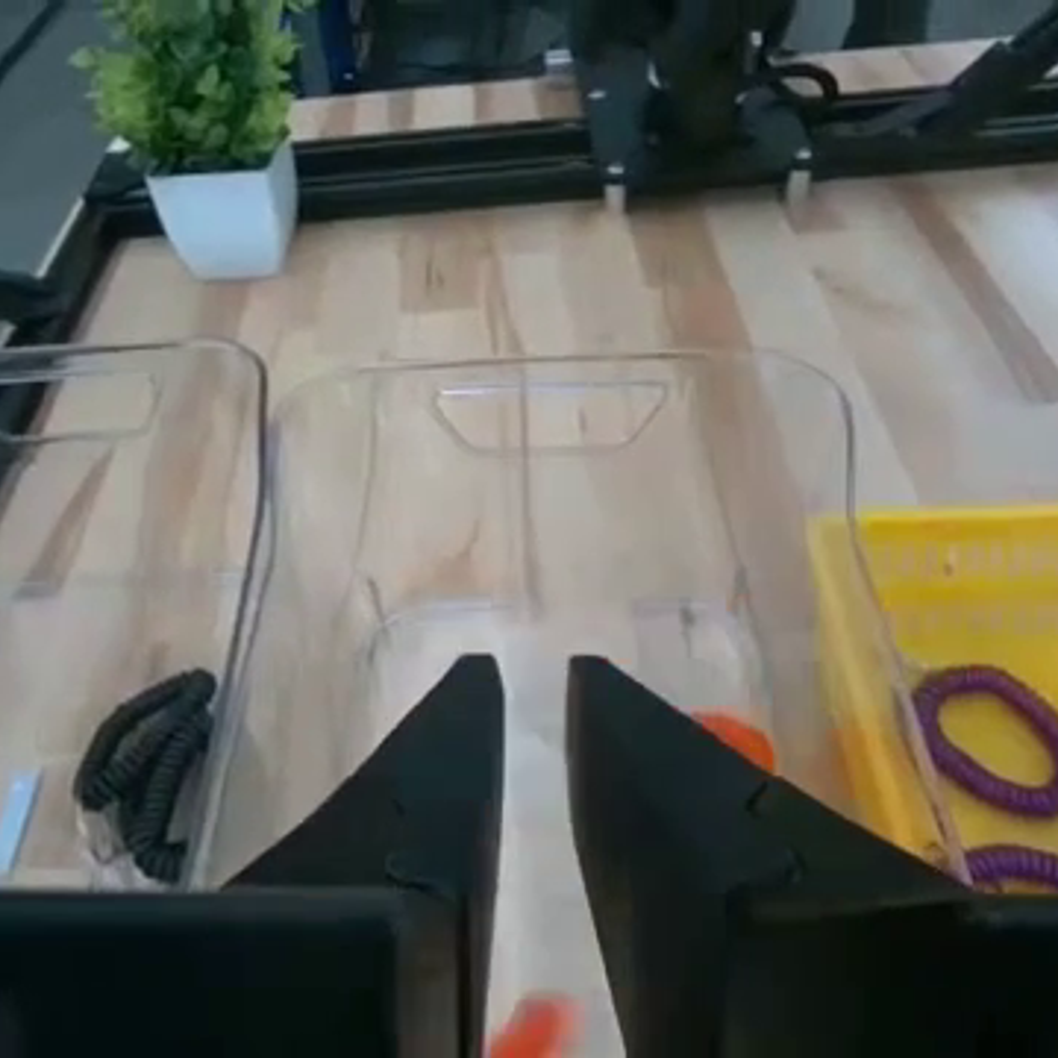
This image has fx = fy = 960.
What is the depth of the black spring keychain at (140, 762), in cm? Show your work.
Real size: about 5.8 cm
Endpoints: (123, 850), (157, 682)
Apparent size = sqrt((157 - 123)^2 + (850 - 682)^2) = 171 px
Depth = focal length * real size / apparent size = 960 * 5.8 / 171 = 32.6 cm
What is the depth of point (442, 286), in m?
0.527
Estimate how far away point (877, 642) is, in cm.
25.0
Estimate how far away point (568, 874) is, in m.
0.293
